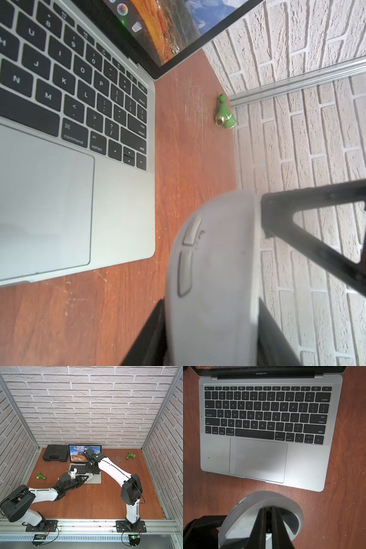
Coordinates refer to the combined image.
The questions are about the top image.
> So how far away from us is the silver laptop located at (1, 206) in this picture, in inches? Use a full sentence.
The silver laptop located at (1, 206) sits 5.4 in from the camera.
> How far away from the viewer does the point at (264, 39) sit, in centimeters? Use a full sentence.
From the lens, the point at (264, 39) is about 53.2 cm away.
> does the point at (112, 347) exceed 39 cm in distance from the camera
no
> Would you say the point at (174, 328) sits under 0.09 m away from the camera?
yes
